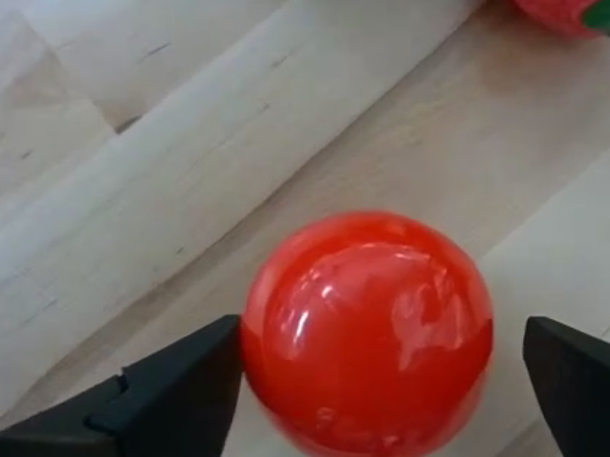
How far am I from the shiny red ball fruit at x=366, y=337, measured at the fingertips, in inches? Number only.
1.0
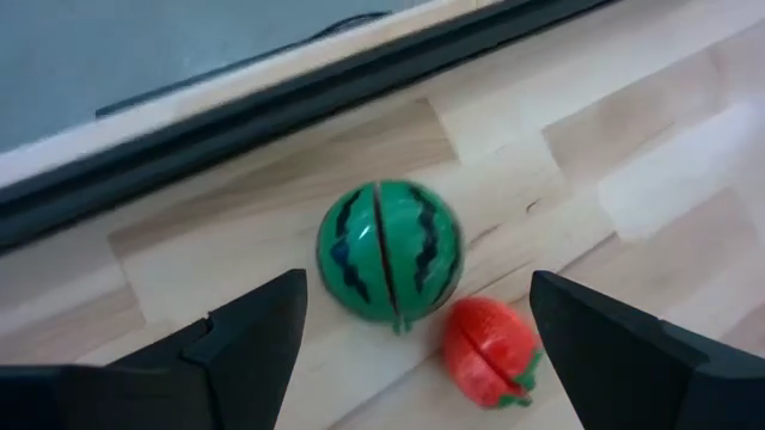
How far am I from the black frame rail at x=299, y=108, measured at the fingertips, in inches? Number only.
4.5
